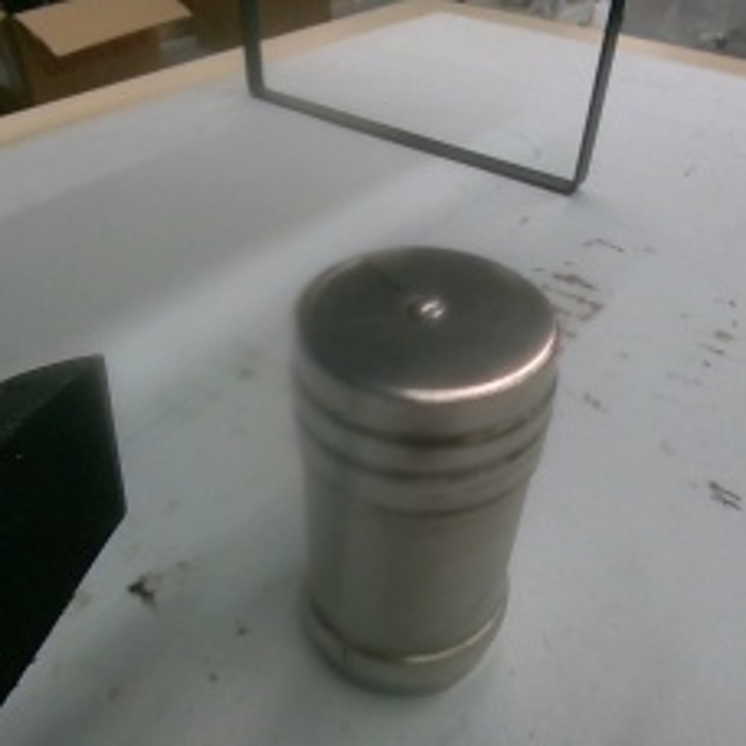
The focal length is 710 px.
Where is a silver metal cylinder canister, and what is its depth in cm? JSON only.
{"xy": [423, 371], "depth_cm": 9.5}
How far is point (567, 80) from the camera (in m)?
0.447
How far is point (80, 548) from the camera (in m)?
0.084
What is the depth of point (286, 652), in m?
0.146
